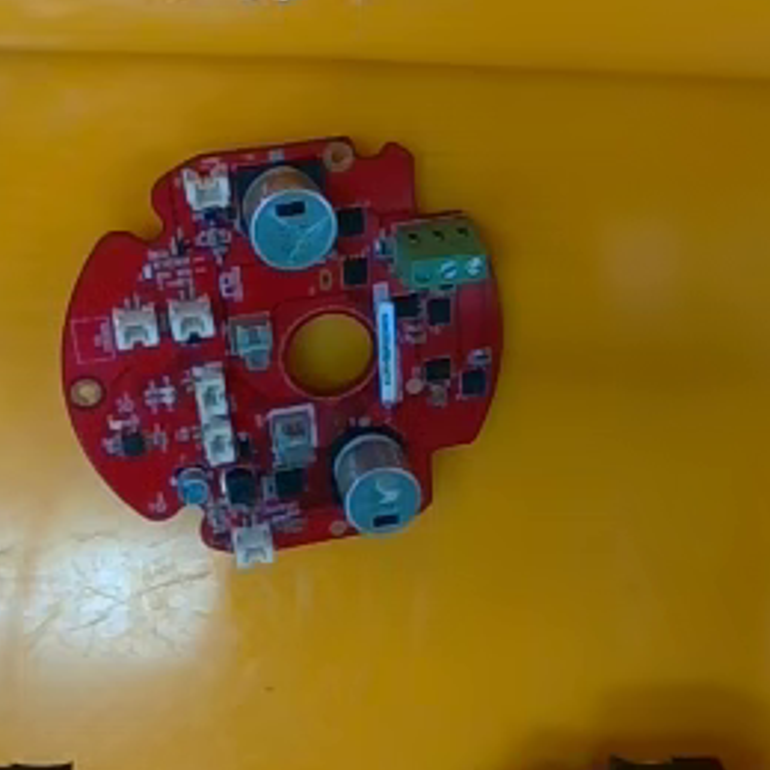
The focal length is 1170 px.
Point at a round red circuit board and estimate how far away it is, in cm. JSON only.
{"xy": [179, 368], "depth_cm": 23.6}
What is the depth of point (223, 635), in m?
0.28
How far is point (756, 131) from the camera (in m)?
0.24
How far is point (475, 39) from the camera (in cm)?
16.3
